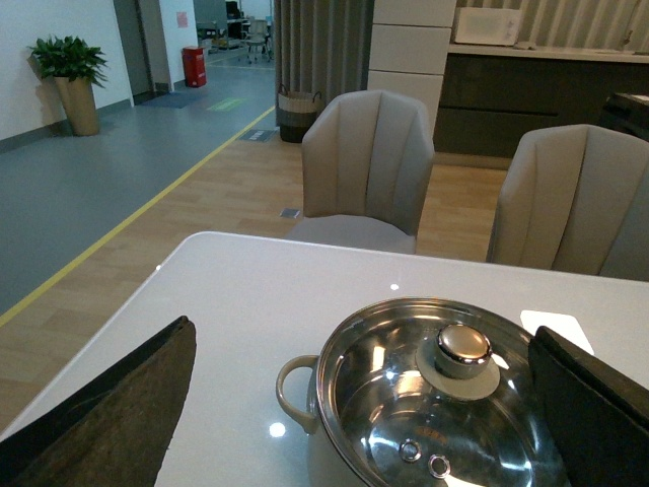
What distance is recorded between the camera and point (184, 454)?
433mm

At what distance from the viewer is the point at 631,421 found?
71 millimetres

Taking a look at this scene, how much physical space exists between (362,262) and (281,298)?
0.194 m

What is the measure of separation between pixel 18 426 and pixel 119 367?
0.519 metres

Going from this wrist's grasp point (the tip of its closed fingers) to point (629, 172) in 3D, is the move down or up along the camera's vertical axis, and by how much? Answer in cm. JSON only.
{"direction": "up", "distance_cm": 19.9}

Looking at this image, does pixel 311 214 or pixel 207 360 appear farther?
pixel 311 214

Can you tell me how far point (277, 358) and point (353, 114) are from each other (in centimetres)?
89.0

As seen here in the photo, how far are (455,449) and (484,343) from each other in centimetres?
13.6

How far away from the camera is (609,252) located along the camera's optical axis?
3.242ft

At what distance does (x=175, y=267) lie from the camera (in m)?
0.772

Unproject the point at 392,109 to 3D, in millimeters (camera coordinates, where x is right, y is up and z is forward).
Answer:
(204, 418, 1203)

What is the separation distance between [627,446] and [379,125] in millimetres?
1252

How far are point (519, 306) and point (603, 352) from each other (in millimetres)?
135

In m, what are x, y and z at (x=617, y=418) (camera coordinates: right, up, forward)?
(0.054, -0.031, 0.074)

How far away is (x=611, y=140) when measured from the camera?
0.934 m

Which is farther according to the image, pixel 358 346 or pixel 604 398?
pixel 358 346

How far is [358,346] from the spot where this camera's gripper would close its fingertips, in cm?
32.0

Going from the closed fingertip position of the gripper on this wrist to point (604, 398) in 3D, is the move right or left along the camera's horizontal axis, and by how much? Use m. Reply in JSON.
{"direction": "right", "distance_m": 0.044}

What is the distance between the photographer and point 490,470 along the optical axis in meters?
0.368

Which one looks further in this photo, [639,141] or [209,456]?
[639,141]

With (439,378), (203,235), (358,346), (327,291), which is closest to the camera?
(439,378)

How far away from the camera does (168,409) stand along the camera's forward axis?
0.087m

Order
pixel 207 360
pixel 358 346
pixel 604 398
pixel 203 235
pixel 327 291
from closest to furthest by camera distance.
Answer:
pixel 604 398, pixel 358 346, pixel 207 360, pixel 327 291, pixel 203 235

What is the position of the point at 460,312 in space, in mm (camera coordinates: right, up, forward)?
(148, -69, 438)

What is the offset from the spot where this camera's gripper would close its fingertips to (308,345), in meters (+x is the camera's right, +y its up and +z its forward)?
(-0.032, -0.119, 0.494)

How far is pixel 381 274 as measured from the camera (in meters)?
0.765

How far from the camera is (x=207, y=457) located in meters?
0.432
